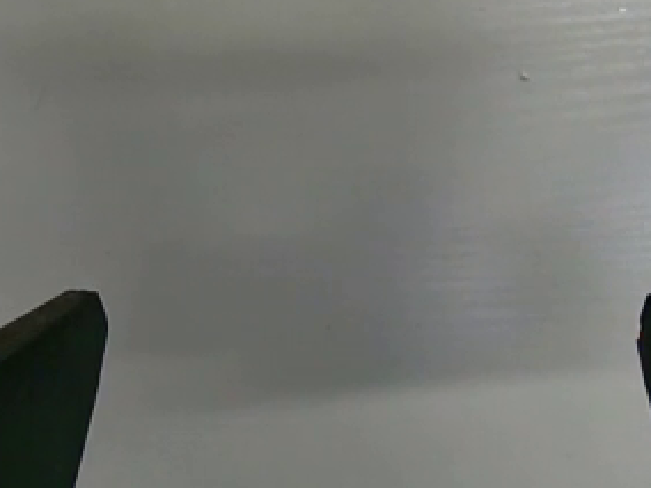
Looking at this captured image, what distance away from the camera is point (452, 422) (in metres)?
0.26

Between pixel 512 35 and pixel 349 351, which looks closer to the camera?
pixel 512 35

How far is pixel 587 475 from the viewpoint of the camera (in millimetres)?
266

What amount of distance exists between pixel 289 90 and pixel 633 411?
13.4 cm

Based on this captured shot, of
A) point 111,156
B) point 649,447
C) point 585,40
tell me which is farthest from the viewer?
point 649,447

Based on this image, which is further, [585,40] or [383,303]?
[383,303]

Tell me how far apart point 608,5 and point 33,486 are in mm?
168

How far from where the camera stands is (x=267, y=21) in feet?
0.73

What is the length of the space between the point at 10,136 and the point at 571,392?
6.66 inches

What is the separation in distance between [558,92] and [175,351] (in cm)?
12.8

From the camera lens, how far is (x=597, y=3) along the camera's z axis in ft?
0.70

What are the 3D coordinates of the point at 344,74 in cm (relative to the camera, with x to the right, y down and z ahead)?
(0.5, -4.3, 22.7)

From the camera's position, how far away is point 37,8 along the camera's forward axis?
0.23 metres

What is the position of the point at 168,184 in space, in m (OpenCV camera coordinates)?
(-0.041, -0.016, 0.242)

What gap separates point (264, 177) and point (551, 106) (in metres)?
0.08

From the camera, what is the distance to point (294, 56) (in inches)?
8.90

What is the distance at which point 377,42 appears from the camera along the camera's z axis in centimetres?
22.3

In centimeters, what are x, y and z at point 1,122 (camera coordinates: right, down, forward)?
(-8.4, -3.2, 23.9)

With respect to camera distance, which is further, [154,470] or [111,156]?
[154,470]

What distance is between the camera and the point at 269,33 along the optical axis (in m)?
0.23

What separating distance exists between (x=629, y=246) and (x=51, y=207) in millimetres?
156

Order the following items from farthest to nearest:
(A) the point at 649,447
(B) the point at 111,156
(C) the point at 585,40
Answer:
(A) the point at 649,447 > (B) the point at 111,156 > (C) the point at 585,40

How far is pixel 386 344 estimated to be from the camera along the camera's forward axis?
255mm
